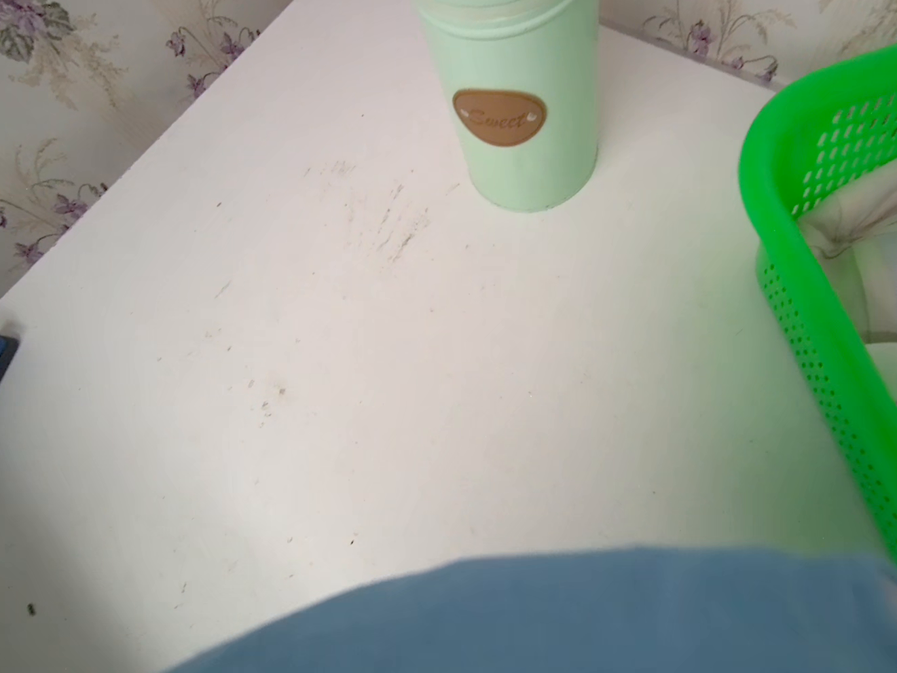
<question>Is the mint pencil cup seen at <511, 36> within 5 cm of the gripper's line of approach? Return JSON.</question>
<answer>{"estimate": false}</answer>
